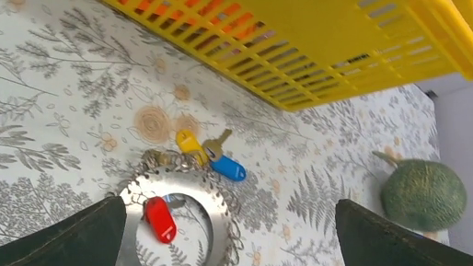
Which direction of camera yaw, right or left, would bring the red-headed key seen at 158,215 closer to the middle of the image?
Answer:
left
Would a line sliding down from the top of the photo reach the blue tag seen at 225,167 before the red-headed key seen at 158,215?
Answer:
yes
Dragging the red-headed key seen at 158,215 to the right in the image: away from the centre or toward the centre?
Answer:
toward the centre
